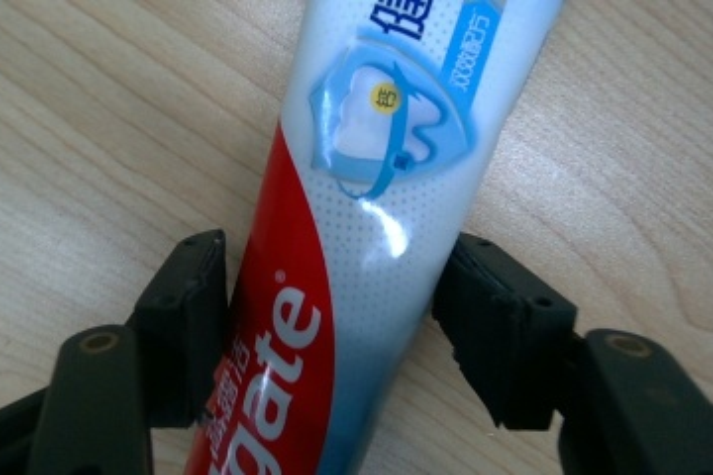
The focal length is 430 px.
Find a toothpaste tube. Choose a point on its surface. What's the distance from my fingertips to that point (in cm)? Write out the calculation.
Where the fingertips would meet: pixel (328, 262), depth ≈ 11.2 cm
Toothpaste tube: pixel (410, 70), depth ≈ 7.8 cm
Ahead = object depth - fingertip depth = 7.8 - 11.2 = -3.4 cm
Right of the fingertips ≈ 1.2 cm
Down from the fingertips ≈ -3.7 cm
Total distance = √(ahead² + right² + down²) = √((-3.4)² + 1.2² + (-3.7)²) = 5.2 cm
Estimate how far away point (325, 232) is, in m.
0.07
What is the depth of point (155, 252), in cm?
11.4
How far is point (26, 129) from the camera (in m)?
0.11
